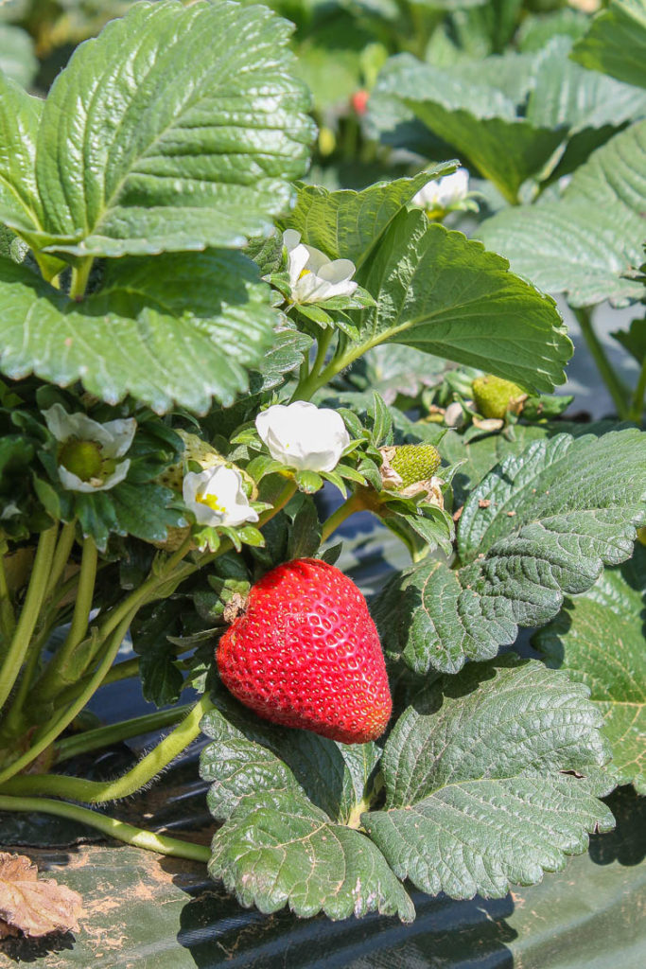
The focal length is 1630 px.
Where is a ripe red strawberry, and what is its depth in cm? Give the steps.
Pixel: (308, 655)
Edge pixels: (259, 581), (366, 742)
Span in pixels = √((366 − 259)² + (742 − 581)²) = 193 px
True span ≈ 4.7 cm
Depth = focal length × true span ÷ span in pixels = 1630 × 4.7 ÷ 193 = 39.7 cm
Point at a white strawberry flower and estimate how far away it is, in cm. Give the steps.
Pixel: (89, 449)
Edge pixels: (46, 410), (123, 479)
Span in pixels = √((123 − 46)² + (479 − 410)²) = 103 px
True span ≈ 2.3 cm
Depth = focal length × true span ÷ span in pixels = 1630 × 2.3 ÷ 103 = 36.4 cm
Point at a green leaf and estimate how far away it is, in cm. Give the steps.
Pixel: (492, 781)
Edge pixels: (399, 876), (583, 688)
Span in pixels = √((583 − 399)² + (876 − 688)²) = 263 px
True span ≈ 6.6 cm
Depth = focal length × true span ÷ span in pixels = 1630 × 6.6 ÷ 263 = 40.9 cm
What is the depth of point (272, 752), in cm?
41.2
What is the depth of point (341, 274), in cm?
42.4
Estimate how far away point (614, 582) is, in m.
0.50
